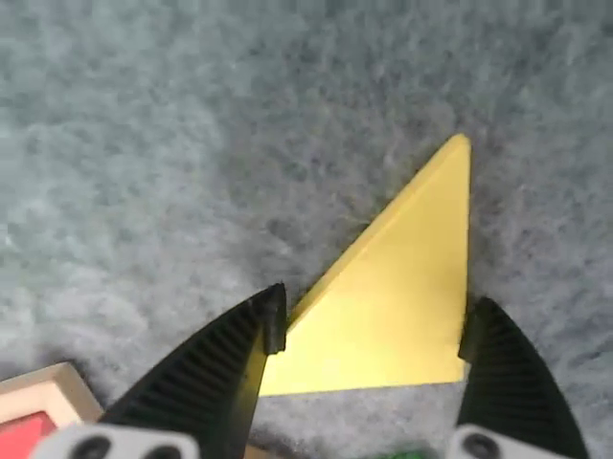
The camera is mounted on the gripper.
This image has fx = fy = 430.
[request] What is the depth value of the surface at (506, 89)? Answer in meters. Roughly is fine.
[reply] 0.09 metres.
[request] distance the surface at (161, 105) and the surface at (154, 240)
Answer in meters. Roughly is fine.
[reply] 0.04 metres.
[request] Find the distance between the surface at (49, 50) and the camera. Answer in meters. Roughly is fine.
[reply] 0.10 metres.
[request] How far is the surface at (49, 50) from the surface at (272, 93)? Answer in meters. Roughly is fine.
[reply] 0.05 metres.
[request] distance from camera to the surface at (161, 105)? Answer in meters. Roughly is fine.
[reply] 0.10 metres.
[request] Measure how far the surface at (506, 89) and the surface at (353, 52) are from each other. Answer in meters. Roughly is fine.
[reply] 0.03 metres.
